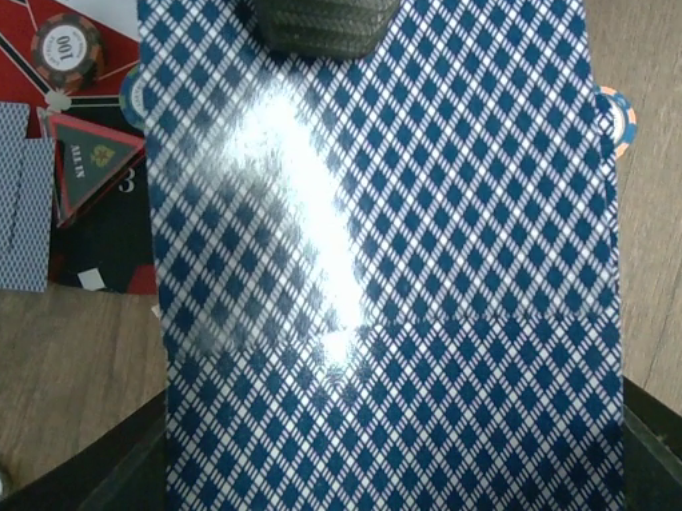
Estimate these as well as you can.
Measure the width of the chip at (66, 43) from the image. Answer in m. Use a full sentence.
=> Edge to edge, the chip at (66, 43) spans 0.042 m.
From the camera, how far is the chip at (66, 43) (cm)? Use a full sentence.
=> From the viewpoint of this photo, the chip at (66, 43) is 28.9 cm away.
